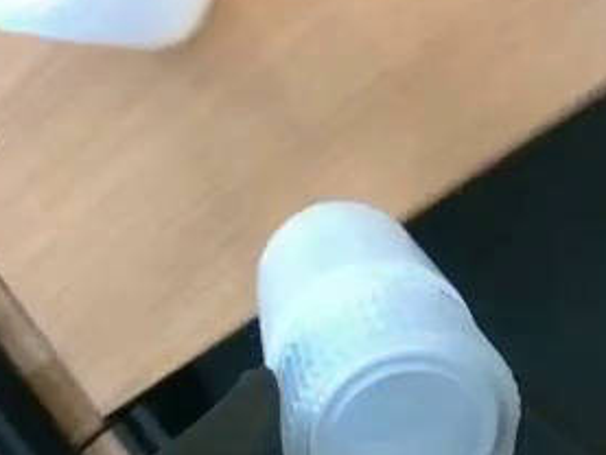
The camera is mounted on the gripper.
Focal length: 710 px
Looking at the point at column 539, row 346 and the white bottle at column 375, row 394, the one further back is the point at column 539, row 346.
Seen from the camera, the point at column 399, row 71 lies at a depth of 172 mm.
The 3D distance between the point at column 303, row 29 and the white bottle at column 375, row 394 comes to 114 mm.
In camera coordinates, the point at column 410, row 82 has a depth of 172 mm.
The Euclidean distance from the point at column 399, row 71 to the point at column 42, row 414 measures 192 mm.
